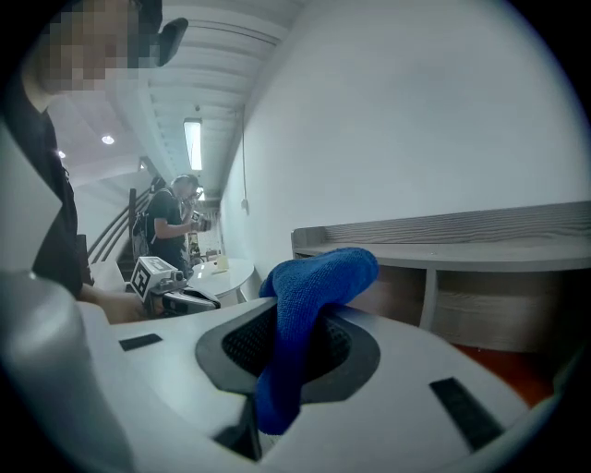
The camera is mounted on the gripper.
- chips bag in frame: No
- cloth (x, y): <309, 305>
